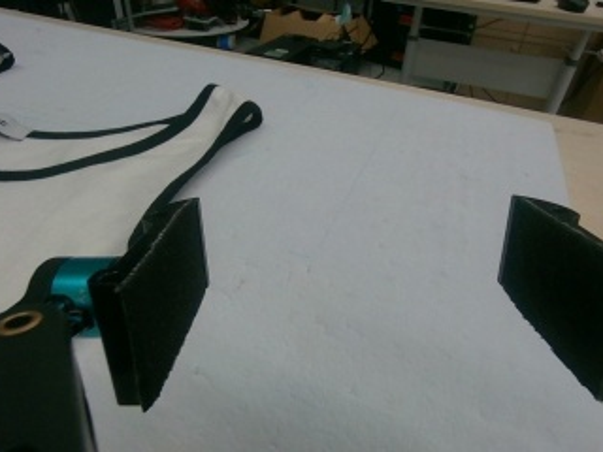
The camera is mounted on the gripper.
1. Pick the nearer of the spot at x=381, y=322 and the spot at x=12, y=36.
the spot at x=381, y=322
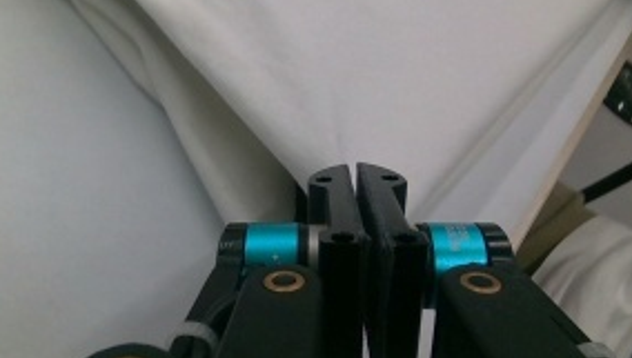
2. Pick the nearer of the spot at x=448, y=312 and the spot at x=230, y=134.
the spot at x=448, y=312
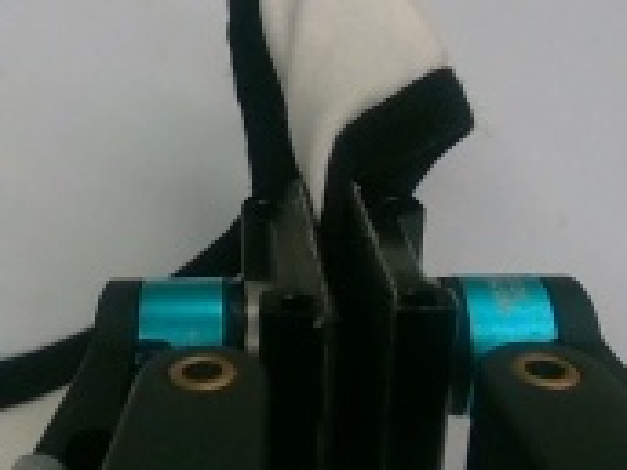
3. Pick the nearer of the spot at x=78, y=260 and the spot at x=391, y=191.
the spot at x=391, y=191
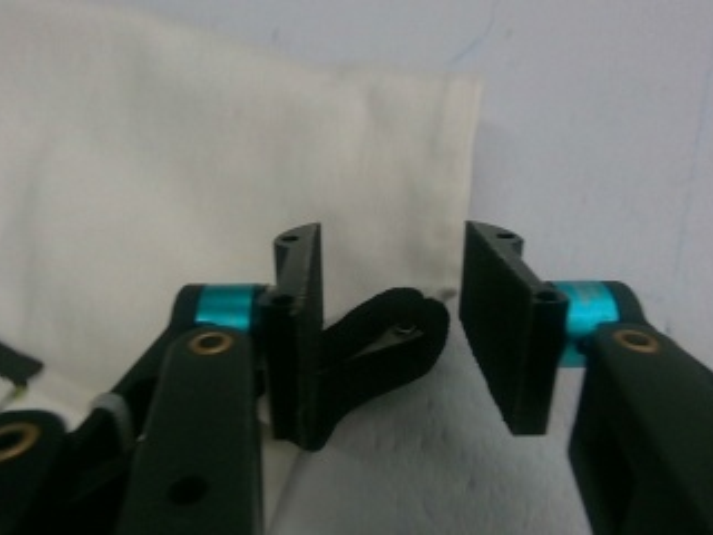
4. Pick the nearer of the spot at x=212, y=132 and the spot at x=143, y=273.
the spot at x=143, y=273
